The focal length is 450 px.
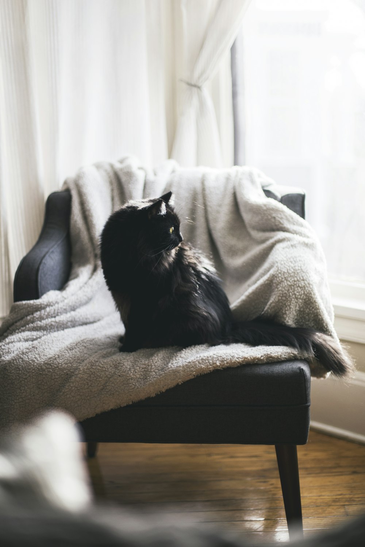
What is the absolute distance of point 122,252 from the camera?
1.28m

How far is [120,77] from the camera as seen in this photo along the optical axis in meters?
2.18

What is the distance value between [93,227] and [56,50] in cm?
80

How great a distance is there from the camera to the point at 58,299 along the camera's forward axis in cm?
150

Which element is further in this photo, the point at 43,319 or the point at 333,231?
the point at 333,231

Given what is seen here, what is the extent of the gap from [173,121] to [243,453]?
175 centimetres

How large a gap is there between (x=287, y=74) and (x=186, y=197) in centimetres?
81

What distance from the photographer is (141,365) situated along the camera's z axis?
120 cm

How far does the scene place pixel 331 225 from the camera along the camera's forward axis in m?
2.01

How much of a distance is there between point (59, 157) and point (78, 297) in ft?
2.42

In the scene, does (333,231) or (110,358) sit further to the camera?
(333,231)

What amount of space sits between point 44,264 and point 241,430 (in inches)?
33.1

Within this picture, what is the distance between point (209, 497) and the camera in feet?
4.93

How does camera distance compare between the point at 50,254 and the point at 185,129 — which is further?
the point at 185,129

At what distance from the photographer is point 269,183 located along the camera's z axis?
5.75 ft

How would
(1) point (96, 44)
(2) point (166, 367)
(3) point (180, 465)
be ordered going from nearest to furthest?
(2) point (166, 367) → (3) point (180, 465) → (1) point (96, 44)

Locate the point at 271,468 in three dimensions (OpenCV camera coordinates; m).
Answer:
(0.33, 0.72, 1.68)

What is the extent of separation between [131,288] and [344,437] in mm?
1160

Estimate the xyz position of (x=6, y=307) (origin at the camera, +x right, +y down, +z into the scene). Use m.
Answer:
(-0.73, 0.14, 1.89)

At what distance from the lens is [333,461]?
1.70 m

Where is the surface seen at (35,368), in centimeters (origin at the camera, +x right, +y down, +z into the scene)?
(-40, 26, 123)

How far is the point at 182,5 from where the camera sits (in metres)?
2.28

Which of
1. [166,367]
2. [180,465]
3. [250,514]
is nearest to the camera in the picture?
[166,367]
